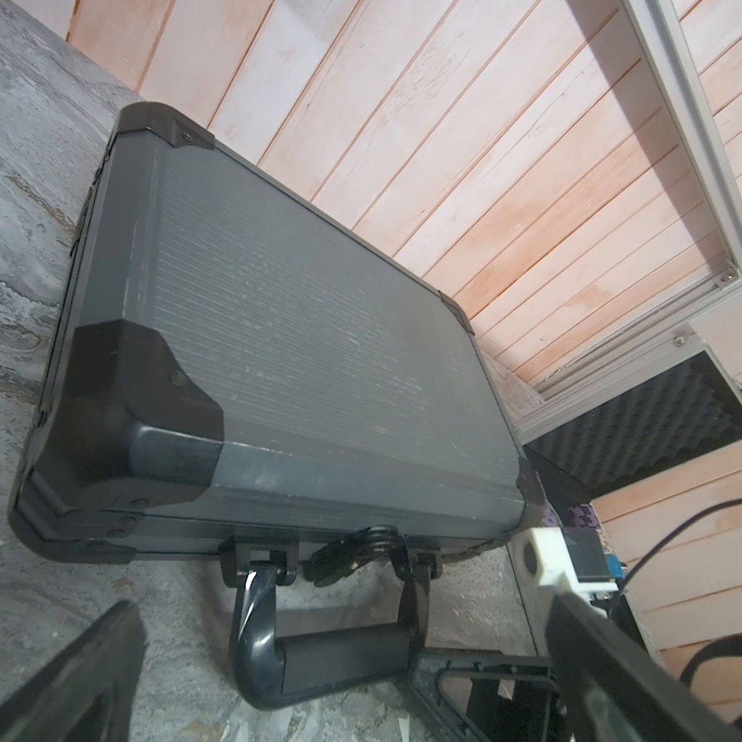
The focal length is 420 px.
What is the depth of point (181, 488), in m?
0.139
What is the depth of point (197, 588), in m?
0.210
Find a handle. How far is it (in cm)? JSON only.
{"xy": [289, 671], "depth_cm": 19.3}
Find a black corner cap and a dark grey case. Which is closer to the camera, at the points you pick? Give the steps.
Black corner cap: pixel (144, 117), depth: about 21.1 cm
Dark grey case: pixel (268, 395), depth: about 16.9 cm
Comparison: 16.9 < 21.1
Closer: dark grey case
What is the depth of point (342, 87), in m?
0.443
